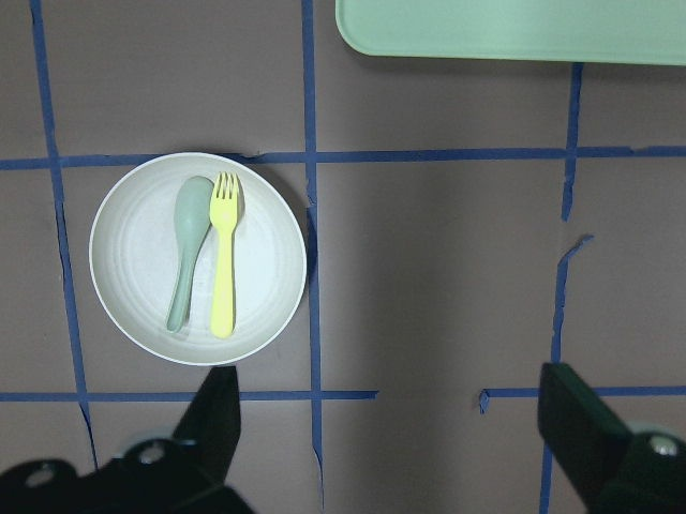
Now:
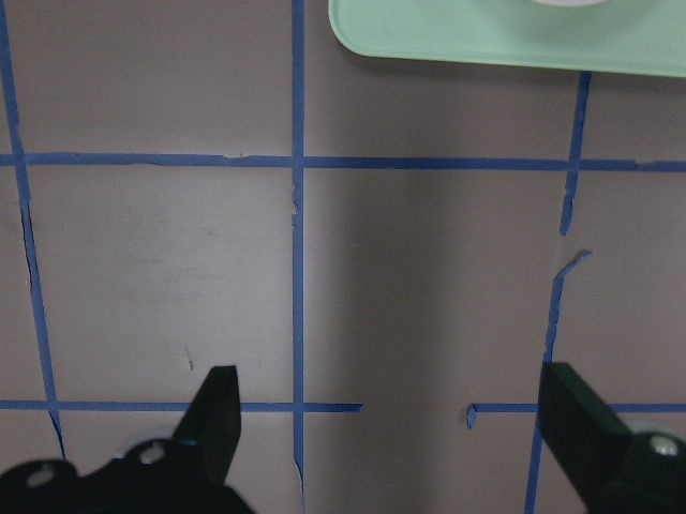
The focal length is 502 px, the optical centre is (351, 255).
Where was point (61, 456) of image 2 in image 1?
[86, 448]
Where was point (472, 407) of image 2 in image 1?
[484, 392]
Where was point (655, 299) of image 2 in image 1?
[658, 280]
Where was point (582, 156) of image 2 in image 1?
[579, 144]
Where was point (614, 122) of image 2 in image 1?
[609, 111]
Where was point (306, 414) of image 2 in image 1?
[323, 402]
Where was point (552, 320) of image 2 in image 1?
[559, 304]
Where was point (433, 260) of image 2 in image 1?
[441, 248]
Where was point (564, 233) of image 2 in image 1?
[565, 219]
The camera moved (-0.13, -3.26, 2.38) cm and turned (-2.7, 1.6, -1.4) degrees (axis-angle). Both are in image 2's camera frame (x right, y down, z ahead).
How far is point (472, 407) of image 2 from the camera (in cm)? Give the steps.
Match in image 1: (484, 392)
Lens distortion: small
With the camera's turn undone = (484, 392) rotated by (2.7, -1.6, 1.4) degrees = (465, 369)
Parallax in y = 369 - 407 = -38 px
Pixels from centre = 369 - 255 = 114 px
Depth = (focal length × move down - pixels from centre × move ahead) / parallax = (502 × (-3.26) - 114 × 2.38) / (-38) = (-1636.52 - 271.32) / (-38) = -1907.84 / (-38) = 50.2 cm
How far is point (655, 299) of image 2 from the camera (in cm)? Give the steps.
Match in image 1: (658, 280)
Lens distortion: small
With the camera's turn undone = (658, 280) rotated by (2.7, -1.6, 1.4) degrees = (638, 263)
Parallax in y = 263 - 299 = -36 px
Pixels from centre = 263 - 255 = 8 px
Depth = (focal length × move down - pixels from centre × move ahead) / parallax = (502 × (-3.26) - 8 × 2.38) / (-36) = (-1636.52 - 19.04) / (-36) = -1655.56 / (-36) = 46.0 cm
